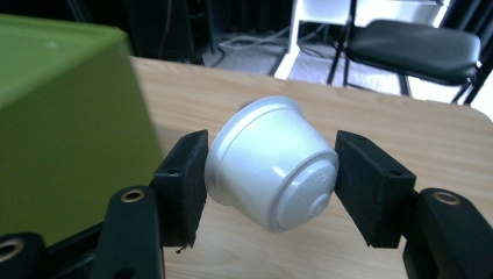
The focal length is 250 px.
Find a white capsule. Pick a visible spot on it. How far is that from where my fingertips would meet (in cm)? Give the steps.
Where the fingertips would meet: at (265, 158), depth ≈ 11.2 cm
White capsule: at (273, 171), depth ≈ 8.2 cm
Ahead = object depth − fingertip depth = 8.2 − 11.2 = -3.0 cm
Right of the fingertips ≈ 0.0 cm
Down from the fingertips ≈ 0.2 cm
Straight-line distance = √(ahead² + right² + down²) = √((-3.0)² + 0.0² + 0.2²) = 3.0 cm
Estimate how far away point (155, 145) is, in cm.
19.4
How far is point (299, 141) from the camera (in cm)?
8.6
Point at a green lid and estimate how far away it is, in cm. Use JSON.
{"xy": [63, 122], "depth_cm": 11.7}
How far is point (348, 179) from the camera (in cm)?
8.9
